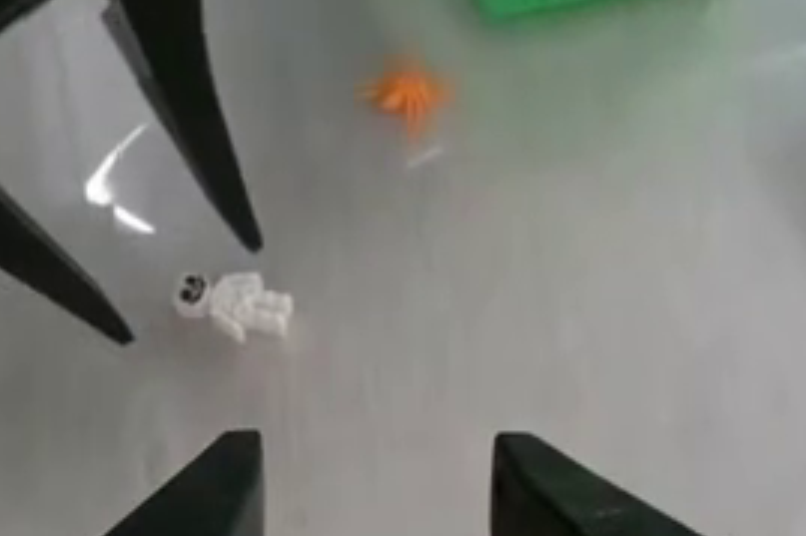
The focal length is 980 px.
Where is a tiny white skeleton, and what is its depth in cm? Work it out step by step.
Location: (232, 303)
Opposite edges: (175, 308), (292, 308)
Apparent span = 292 − 175 = 117 px
Physical span ≈ 3.3 cm
Distance from the camera = focal length × physical span ÷ apparent span = 980 × 3.3 ÷ 117 = 27.6 cm
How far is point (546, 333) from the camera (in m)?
0.28
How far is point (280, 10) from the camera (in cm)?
33.9
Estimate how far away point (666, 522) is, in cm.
8.4
